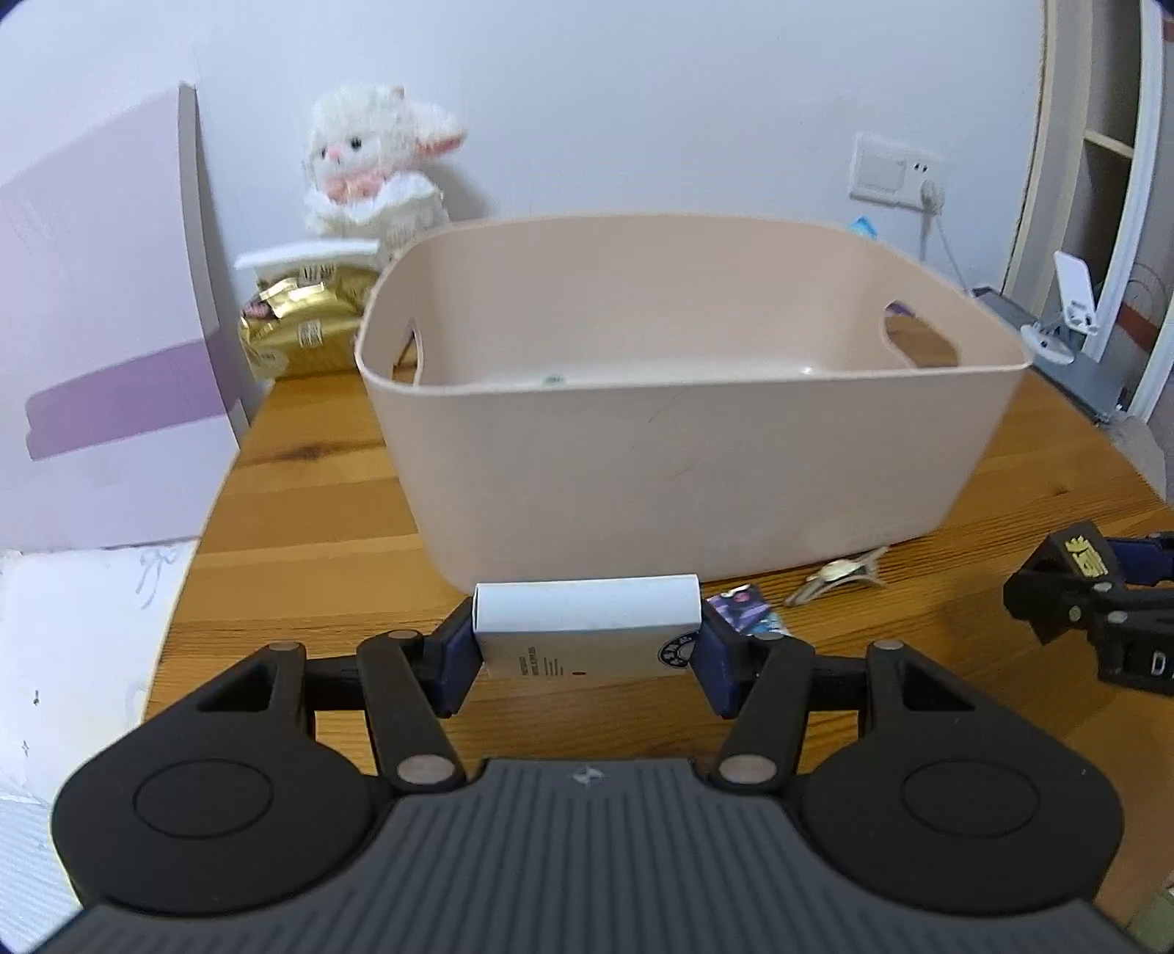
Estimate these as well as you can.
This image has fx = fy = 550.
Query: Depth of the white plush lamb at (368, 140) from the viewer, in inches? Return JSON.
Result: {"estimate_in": 14.8}
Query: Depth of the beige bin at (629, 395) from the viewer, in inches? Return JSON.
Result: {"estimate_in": 5.8}
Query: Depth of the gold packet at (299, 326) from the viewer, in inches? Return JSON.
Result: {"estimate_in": 14.3}
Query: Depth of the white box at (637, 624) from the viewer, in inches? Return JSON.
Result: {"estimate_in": 4.8}
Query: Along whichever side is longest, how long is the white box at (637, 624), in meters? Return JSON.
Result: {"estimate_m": 0.052}
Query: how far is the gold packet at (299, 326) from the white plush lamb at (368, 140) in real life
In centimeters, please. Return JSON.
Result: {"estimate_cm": 17.7}
